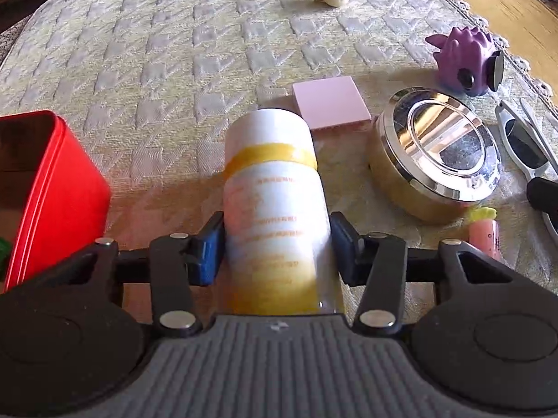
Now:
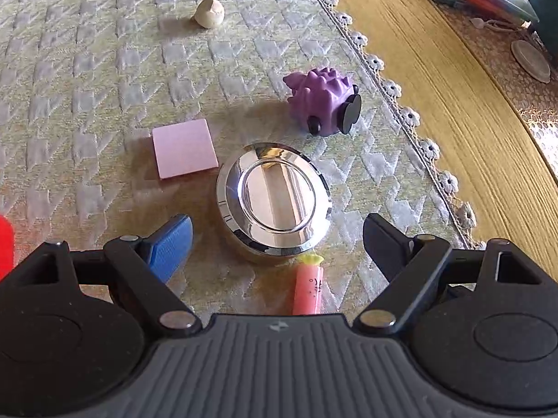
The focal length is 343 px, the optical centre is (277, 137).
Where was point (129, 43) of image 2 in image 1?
[253, 18]
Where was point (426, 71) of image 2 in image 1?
[546, 51]
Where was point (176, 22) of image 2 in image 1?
[300, 2]
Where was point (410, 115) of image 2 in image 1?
[543, 86]
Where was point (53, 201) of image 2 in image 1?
[167, 158]
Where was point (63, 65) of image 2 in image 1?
[181, 37]
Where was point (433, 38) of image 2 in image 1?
[543, 24]
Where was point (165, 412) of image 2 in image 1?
on the gripper
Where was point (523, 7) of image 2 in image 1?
out of view
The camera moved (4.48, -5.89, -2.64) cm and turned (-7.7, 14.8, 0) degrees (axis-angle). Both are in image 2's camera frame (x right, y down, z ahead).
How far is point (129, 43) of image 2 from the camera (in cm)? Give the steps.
Match in image 1: (253, 18)
Lens distortion: too large to triangulate
Depth by eye ≈ 29.7 cm
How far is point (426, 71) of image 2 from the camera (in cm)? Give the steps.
Match in image 1: (546, 51)
Lens distortion: too large to triangulate
Depth by eye ≈ 34.7 cm
